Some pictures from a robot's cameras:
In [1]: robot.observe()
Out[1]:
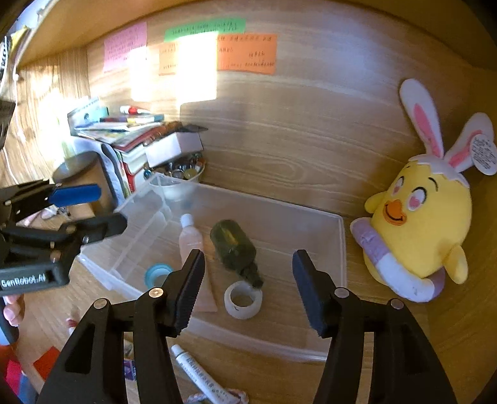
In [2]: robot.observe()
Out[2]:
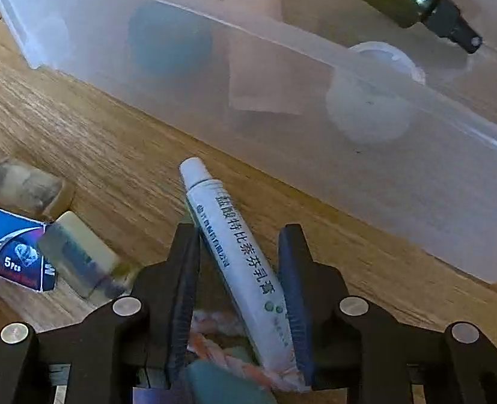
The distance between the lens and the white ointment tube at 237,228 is 121 millimeters.
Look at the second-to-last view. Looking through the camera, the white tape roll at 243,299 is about 193 millimeters away.
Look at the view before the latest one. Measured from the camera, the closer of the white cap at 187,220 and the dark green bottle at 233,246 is the dark green bottle.
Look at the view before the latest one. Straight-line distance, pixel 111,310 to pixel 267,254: 220 millimeters.
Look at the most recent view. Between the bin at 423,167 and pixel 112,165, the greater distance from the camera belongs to pixel 112,165.
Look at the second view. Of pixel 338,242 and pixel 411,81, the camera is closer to pixel 411,81.
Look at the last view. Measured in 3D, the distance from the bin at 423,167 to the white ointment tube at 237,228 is 61 millimeters.
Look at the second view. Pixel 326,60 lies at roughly 77 millimeters from the camera.
